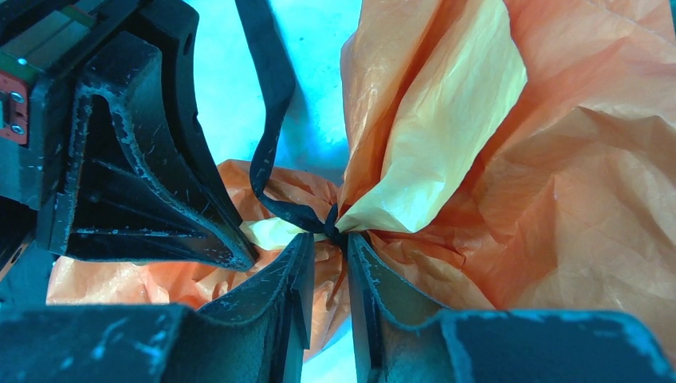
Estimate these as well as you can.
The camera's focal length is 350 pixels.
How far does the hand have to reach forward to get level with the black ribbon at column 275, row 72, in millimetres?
around 122 mm
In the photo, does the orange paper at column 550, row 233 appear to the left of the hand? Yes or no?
no
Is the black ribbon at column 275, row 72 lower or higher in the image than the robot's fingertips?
higher
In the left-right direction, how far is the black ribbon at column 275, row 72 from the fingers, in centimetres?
left: 3.6 cm
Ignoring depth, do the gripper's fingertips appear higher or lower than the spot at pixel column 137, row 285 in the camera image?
higher
